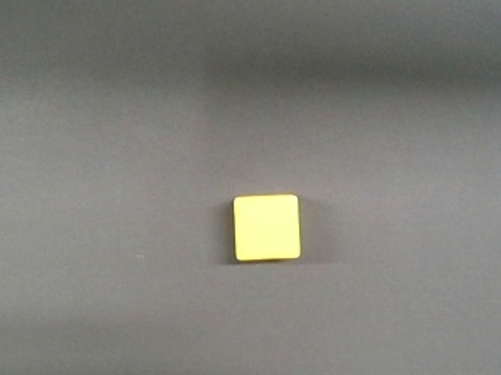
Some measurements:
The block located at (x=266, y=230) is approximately 5.1 centimeters in width.
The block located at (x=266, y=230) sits 46.4 centimeters from the camera.
